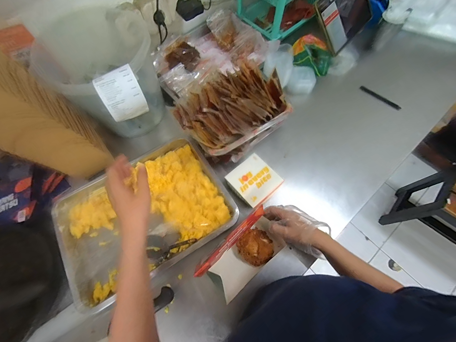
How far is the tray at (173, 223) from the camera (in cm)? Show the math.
Edges: (63, 264), (213, 169)
True size ≈ 44.5 cm
Apparent size = √((213 - 63)² + (264 - 169)²) = 178 px
Focal length ≈ 210 px
Distance from the camera = focal length × true size / apparent size = 210 × 44.5 / 178 = 52.5 cm
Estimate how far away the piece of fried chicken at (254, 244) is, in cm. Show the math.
Edges: (243, 233), (266, 262)
True size ≈ 8.8 cm
Apparent size = √((266 - 243)² + (262 - 233)²) = 37 px
Distance from the camera = focal length × true size / apparent size = 210 × 8.8 / 37 = 49.9 cm
